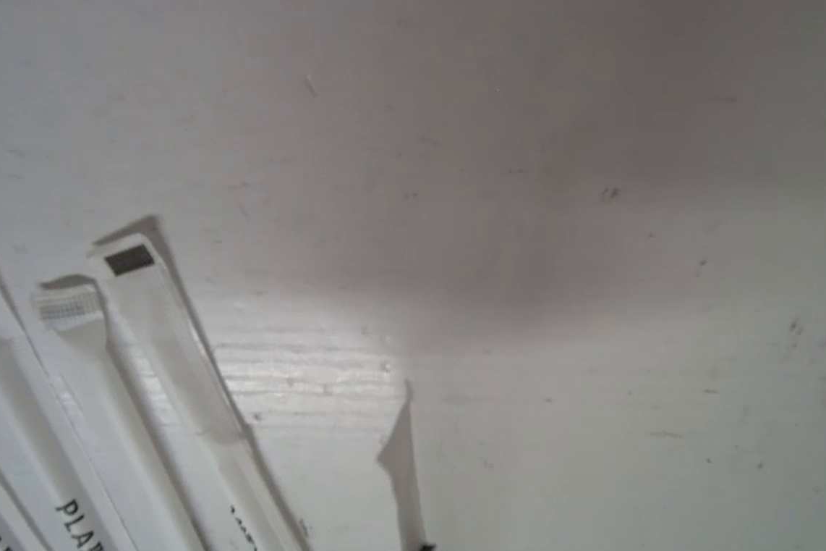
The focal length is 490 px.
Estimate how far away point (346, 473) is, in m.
0.141
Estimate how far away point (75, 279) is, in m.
0.114
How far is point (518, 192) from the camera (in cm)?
11.4
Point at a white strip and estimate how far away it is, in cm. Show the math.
Pixel: (129, 467)
Endpoints: (129, 530), (184, 506)
Size in pixels = √((184 - 129)² + (530 - 506)²) = 60 px
True size ≈ 1.8 cm
Depth = focal length × true size / size in pixels = 490 × 1.8 / 60 = 14.7 cm
